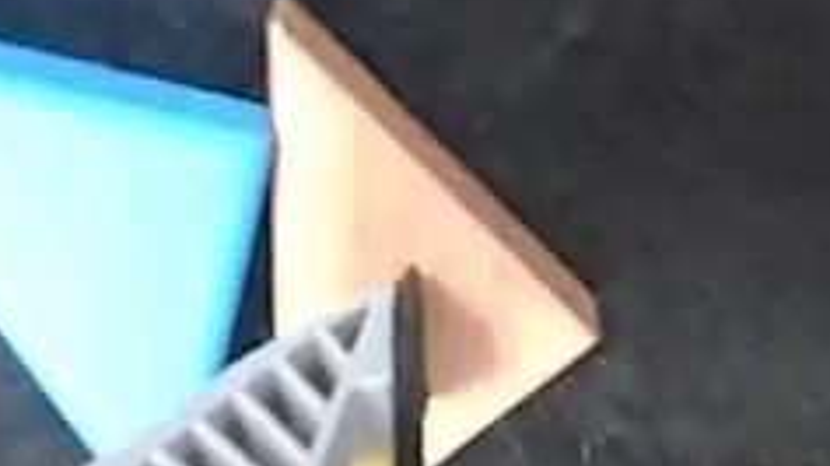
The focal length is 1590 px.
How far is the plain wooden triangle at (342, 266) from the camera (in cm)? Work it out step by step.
Actual span ≈ 1.9 cm
Edges: (279, 330), (454, 154)
Span in the image = √((454 - 279)² + (330 - 154)²) = 248 px
Distance from the camera = focal length × actual span / span in the image = 1590 × 1.9 / 248 = 12.2 cm
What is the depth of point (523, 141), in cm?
11.9
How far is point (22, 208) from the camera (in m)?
0.114
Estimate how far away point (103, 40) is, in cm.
11.6
